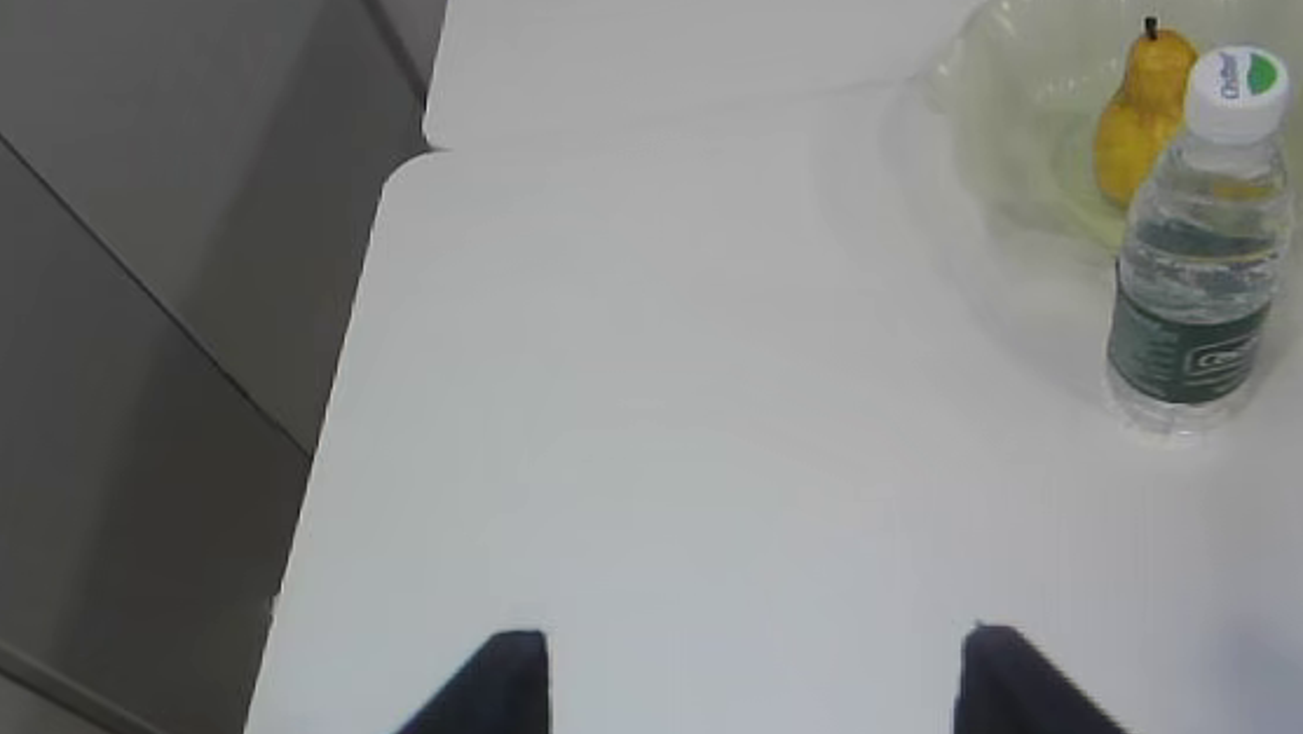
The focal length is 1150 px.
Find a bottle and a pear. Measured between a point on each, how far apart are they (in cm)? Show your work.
Bottle: pixel (1212, 212), depth ≈ 41.5 cm
Pear: pixel (1144, 111), depth ≈ 54.5 cm
Offset across the image ≈ 7.3 cm
Depth offset = 54.5 - 41.5 = 13.0 cm
Distance = √(offset across the image² + depth offset²) = √(7.3² + 13.0²) = 14.9 cm
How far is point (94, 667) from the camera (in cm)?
97.9
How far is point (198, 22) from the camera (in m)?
1.10
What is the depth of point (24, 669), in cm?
89.7
